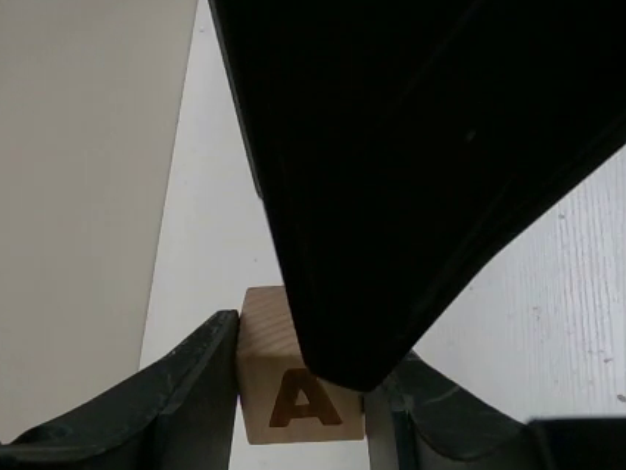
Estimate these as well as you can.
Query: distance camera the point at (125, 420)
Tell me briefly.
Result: Its depth is about 8.1 cm.
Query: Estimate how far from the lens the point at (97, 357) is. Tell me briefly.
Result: That's 59.6 cm.
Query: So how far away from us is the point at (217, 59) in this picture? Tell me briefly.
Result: Close to 72.2 cm.
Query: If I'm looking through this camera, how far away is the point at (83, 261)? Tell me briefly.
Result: Roughly 59.6 cm from the viewpoint.
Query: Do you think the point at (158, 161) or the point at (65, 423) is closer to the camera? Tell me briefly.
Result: The point at (65, 423) is closest.
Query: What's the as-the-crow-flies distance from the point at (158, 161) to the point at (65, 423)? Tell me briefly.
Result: Estimated: 64.9 cm.
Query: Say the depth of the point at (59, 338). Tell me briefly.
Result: Looks like 56.3 cm.
